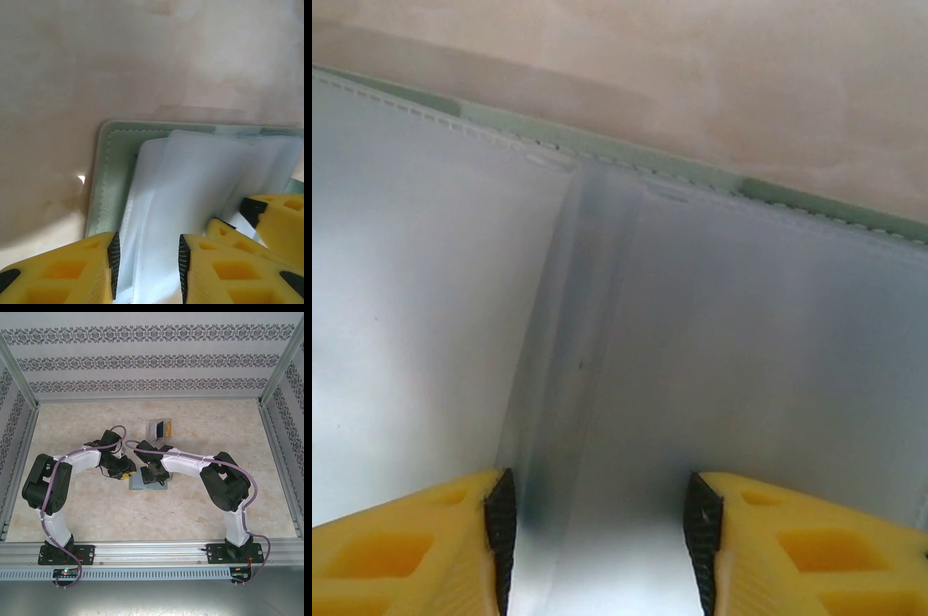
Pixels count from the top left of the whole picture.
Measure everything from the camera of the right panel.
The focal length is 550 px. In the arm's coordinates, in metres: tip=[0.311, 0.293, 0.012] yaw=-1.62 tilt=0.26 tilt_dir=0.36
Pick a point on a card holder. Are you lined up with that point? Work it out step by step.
Card holder: pixel (825, 368)
Where the gripper would land: (607, 495)
Offset right in the image ≈ 0.034 m
Offset up in the image ≈ 0.025 m
Image right, in the arm's axes = (cos(yaw), sin(yaw)) = (cos(-1.62), sin(-1.62)) = (-0.049, -0.999)
Image up, in the arm's axes = (-sin(yaw), cos(yaw)) = (0.999, -0.049)
Move = offset right × image right + offset up × image up = 0.034 × (-0.049, -0.999) + 0.025 × (0.999, -0.049) = (0.023, -0.035) m
Goal = tip + move = (0.311, 0.293) + (0.023, -0.035) = (0.334, 0.258) m
Distance to move = √(0.023² + (-0.035)²) = 0.042 m
Lined up (within 0.02 m)? 0.042 ≥ 0.02, so no
